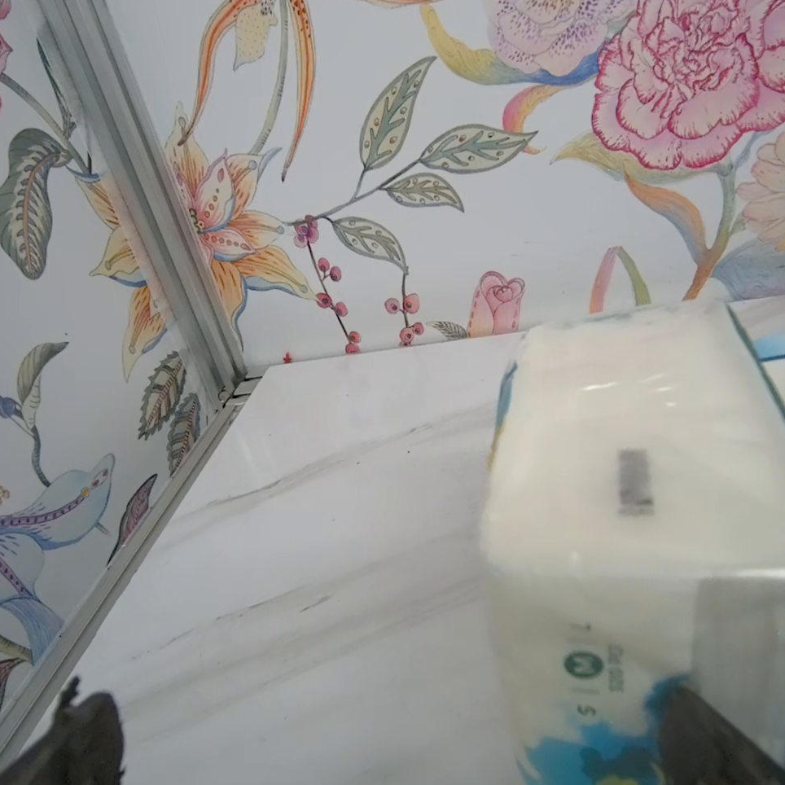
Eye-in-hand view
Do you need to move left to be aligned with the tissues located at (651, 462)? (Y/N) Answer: N
